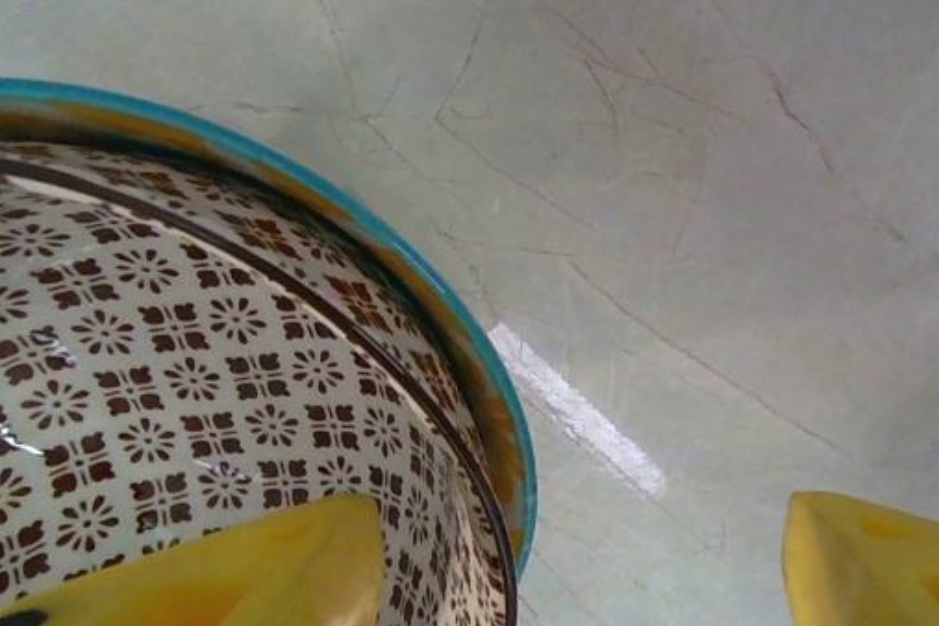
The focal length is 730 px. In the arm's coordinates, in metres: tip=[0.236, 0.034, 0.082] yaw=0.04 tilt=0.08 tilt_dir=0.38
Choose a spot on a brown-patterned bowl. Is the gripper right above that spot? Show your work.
Brown-patterned bowl: pixel (163, 367)
Spot straight below the gripper: (554, 291)
Offset right in the image ≈ -0.073 m
Offset up in the image ≈ -0.002 m
Image right, in the arm's axes = (cos(yaw), sin(yaw)) = (cos(0.04), sin(0.04)) = (0.999, 0.040)
Image up, in the arm's axes = (-sin(yaw), cos(yaw)) = (-0.040, 0.999)
Move = offset right * image right + offset up * image up = -0.073 * (0.999, 0.040) + (-0.002) * (-0.040, 0.999) = (-0.073, -0.005) m
New position = tip + move = (0.236, 0.034) + (-0.073, -0.005) = (0.163, 0.029) m
Distance to move = sqrt((-0.073)^2 + (-0.005)^2) = 0.073 m
Lined up (within 0.02 m)? 0.073 >= 0.02, so no
